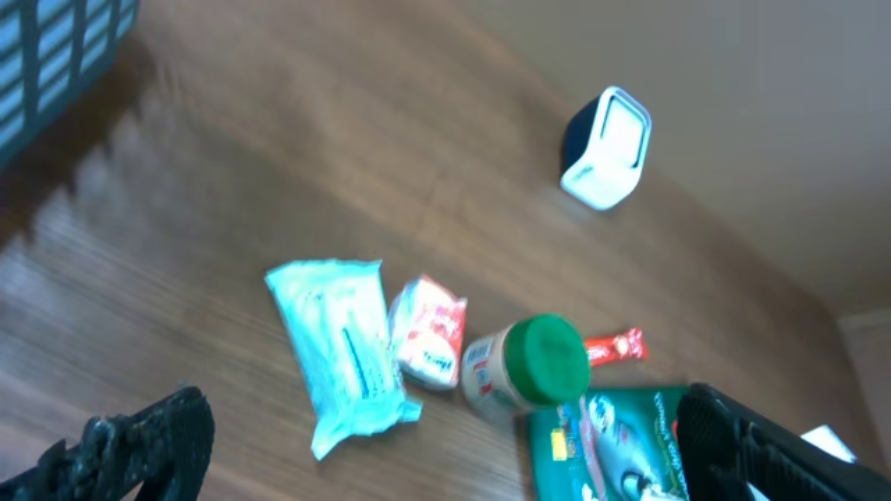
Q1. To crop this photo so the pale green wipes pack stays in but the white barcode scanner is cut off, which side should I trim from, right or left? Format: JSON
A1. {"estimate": "right"}

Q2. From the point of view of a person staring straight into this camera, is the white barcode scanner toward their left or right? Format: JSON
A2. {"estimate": "left"}

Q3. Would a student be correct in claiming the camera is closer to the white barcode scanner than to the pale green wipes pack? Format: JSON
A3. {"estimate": "no"}

